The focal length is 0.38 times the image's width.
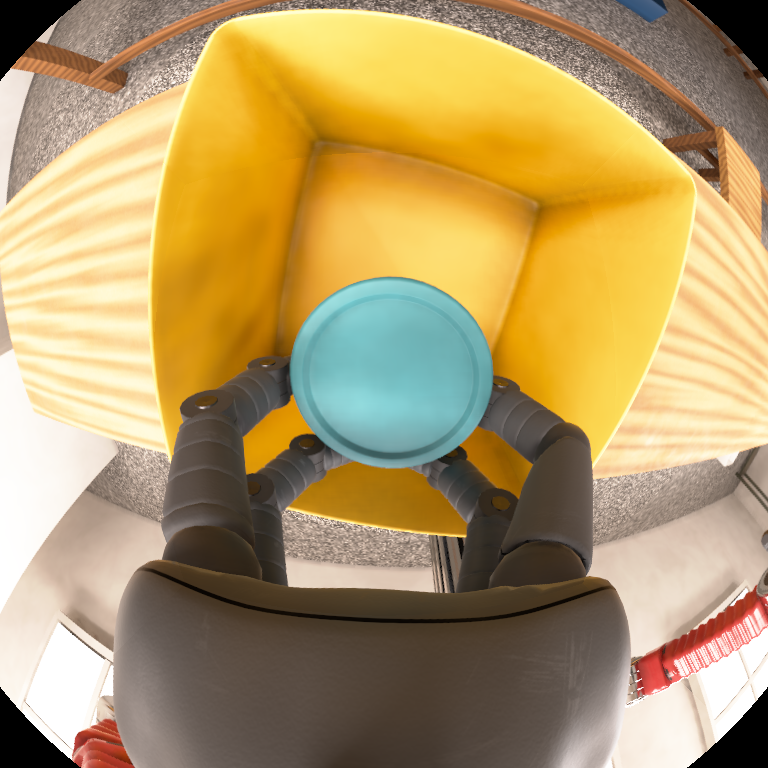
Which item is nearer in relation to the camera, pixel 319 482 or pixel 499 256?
pixel 319 482

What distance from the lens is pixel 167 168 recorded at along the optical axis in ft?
0.219

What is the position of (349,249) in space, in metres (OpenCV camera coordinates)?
(-0.031, -0.119, 0.242)

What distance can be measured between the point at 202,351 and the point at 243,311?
0.054 metres

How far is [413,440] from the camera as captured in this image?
0.351ft

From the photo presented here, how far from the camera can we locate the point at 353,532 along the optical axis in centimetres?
168.6

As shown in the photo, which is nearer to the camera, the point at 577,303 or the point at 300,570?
the point at 577,303

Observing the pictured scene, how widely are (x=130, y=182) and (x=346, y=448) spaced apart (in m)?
0.392

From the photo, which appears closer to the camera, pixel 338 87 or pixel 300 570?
pixel 338 87

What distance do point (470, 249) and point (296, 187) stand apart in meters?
0.162

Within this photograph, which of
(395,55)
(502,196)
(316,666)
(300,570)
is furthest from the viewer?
(300,570)

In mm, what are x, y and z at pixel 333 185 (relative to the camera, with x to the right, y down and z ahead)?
(-44, -174, 216)

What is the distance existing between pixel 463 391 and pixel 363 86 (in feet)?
0.534

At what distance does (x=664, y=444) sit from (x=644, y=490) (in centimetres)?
218.4

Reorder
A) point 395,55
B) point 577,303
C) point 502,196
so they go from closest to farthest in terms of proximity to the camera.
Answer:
point 395,55 → point 577,303 → point 502,196

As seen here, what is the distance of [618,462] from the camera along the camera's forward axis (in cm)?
36.0

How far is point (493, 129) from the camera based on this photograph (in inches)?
4.52

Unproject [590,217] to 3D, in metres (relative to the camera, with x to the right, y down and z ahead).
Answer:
(0.141, -0.114, 0.144)

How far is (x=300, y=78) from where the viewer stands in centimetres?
9.1

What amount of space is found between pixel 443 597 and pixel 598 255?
0.197 metres

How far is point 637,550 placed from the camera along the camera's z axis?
1747mm

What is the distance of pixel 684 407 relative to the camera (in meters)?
0.315

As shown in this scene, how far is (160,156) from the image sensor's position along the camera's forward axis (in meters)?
0.186
